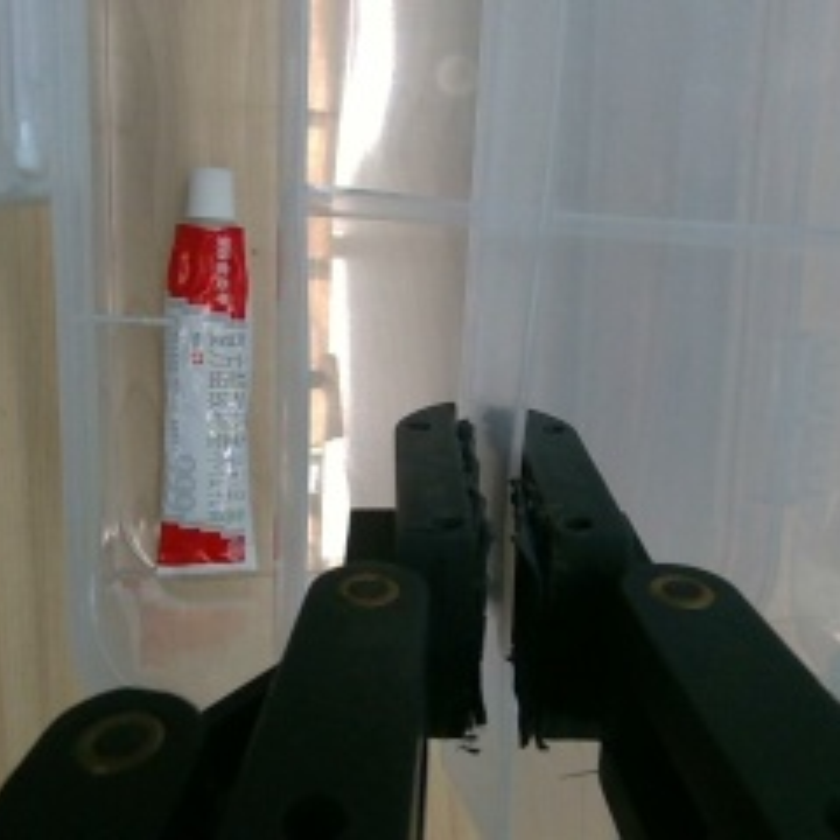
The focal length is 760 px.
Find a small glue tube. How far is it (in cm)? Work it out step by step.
Position in the image: (208, 393)
Endpoints: (204, 169), (204, 565)
Apparent size = 565 - 169 = 396 px
Physical size ≈ 11.8 cm
Depth = focal length × physical size / apparent size = 760 × 11.8 / 396 = 22.6 cm
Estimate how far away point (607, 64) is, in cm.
24.0
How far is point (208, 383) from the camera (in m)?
0.22
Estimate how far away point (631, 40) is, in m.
0.24
